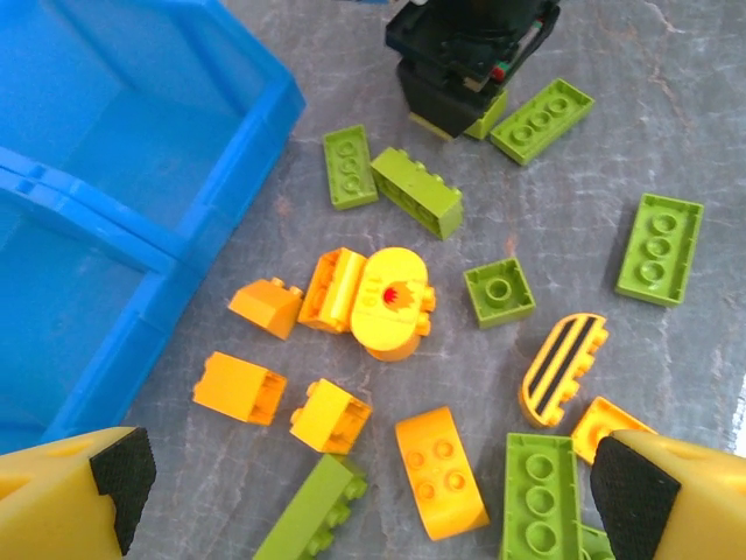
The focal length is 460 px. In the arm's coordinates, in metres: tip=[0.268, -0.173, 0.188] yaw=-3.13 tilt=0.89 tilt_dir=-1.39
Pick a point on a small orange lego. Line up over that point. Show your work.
Small orange lego: pixel (449, 502)
Going straight down, the gripper lands at: (438, 470)
Offset right in the picture ~ 0.005 m
Offset up in the picture ~ -0.015 m
Picture right, in the arm's axes = (cos(yaw), sin(yaw)) = (cos(-3.13), sin(-3.13)) = (-1.000, -0.012)
Picture up, in the arm's axes = (-sin(yaw), cos(yaw)) = (0.012, -1.000)
Move = offset right * picture right + offset up * picture up = 0.005 * (-1.000, -0.012) + (-0.015) * (0.012, -1.000) = (-0.005, 0.015) m
Target = tip + move = (0.268, -0.173) + (-0.005, 0.015) = (0.263, -0.158) m
Distance to move = sqrt((-0.005)**2 + 0.015**2) = 0.016 m
Already lined up (within 0.02 m)? 0.016 < 0.02, so yes
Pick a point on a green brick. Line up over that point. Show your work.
Green brick: pixel (661, 245)
Going straight down, the gripper lands at: (438, 470)
Offset right in the picture ~ 0.136 m
Offset up in the picture ~ 0.119 m
Picture right, in the arm's axes = (cos(yaw), sin(yaw)) = (cos(-3.13), sin(-3.13)) = (-1.000, -0.012)
Picture up, in the arm's axes = (-sin(yaw), cos(yaw)) = (0.012, -1.000)
Move = offset right * picture right + offset up * picture up = 0.136 * (-1.000, -0.012) + 0.119 * (0.012, -1.000) = (-0.135, -0.121) m
Target = tip + move = (0.268, -0.173) + (-0.135, -0.121) = (0.133, -0.294) m
Distance to move = sqrt((-0.135)**2 + (-0.121)**2) = 0.181 m
Already lined up (within 0.02 m)? 0.181 >= 0.02, so no
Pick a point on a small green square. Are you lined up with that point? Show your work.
Small green square: pixel (501, 296)
Going straight down, the gripper lands at: (438, 470)
Offset right in the picture ~ 0.043 m
Offset up in the picture ~ 0.096 m
Picture right, in the arm's axes = (cos(yaw), sin(yaw)) = (cos(-3.13), sin(-3.13)) = (-1.000, -0.012)
Picture up, in the arm's axes = (-sin(yaw), cos(yaw)) = (0.012, -1.000)
Move = offset right * picture right + offset up * picture up = 0.043 * (-1.000, -0.012) + 0.096 * (0.012, -1.000) = (-0.042, -0.097) m
Target = tip + move = (0.268, -0.173) + (-0.042, -0.097) = (0.226, -0.270) m
Distance to move = sqrt((-0.042)**2 + (-0.097)**2) = 0.106 m
Lined up (within 0.02 m)? 0.106 >= 0.02, so no
